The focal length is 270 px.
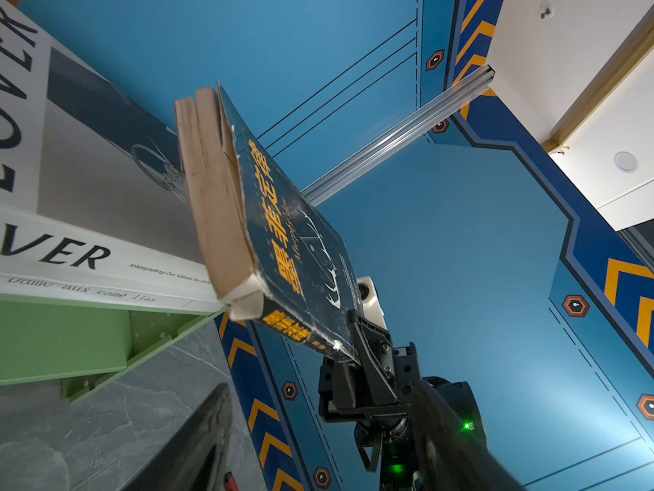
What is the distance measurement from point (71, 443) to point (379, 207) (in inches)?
28.07

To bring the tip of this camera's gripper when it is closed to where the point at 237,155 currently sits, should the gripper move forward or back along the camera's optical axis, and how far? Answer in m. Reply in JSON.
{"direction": "forward", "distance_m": 0.034}

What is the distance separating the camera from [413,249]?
704mm

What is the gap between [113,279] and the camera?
0.701 ft

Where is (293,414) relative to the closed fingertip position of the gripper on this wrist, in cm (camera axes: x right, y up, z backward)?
(-8.6, -36.1, -62.8)

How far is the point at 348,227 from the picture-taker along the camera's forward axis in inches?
30.22

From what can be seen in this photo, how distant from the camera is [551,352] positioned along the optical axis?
583mm

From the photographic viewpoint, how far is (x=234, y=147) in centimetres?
12.9

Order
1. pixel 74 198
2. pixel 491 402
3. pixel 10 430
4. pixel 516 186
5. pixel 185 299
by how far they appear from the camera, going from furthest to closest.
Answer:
pixel 516 186 > pixel 491 402 > pixel 10 430 > pixel 185 299 > pixel 74 198

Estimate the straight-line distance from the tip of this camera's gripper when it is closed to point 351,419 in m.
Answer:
0.190

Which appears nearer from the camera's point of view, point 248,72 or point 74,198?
point 74,198

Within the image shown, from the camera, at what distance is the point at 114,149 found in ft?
0.730

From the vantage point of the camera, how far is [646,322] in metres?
0.548

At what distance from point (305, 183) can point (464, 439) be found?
2.407ft

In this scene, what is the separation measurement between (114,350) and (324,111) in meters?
0.524

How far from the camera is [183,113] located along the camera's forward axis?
0.129 metres

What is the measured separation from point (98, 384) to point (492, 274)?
75.5 centimetres

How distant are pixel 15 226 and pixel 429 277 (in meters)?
0.685

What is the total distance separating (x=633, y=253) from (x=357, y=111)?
63.6 centimetres

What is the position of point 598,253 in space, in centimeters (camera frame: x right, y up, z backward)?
(57.3, -1.6, -58.8)

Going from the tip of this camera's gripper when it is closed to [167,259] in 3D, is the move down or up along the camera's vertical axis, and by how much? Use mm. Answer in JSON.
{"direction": "up", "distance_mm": 39}

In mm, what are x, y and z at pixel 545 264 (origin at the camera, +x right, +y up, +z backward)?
(482, -39, -612)

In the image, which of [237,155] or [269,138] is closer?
[237,155]

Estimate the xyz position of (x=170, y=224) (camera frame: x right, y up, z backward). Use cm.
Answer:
(-14.0, 1.8, -24.3)

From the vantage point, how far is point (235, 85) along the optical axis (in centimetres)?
43.3

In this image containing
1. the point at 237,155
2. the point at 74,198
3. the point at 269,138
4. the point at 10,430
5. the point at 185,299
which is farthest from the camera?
the point at 269,138

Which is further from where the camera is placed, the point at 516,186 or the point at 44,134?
the point at 516,186
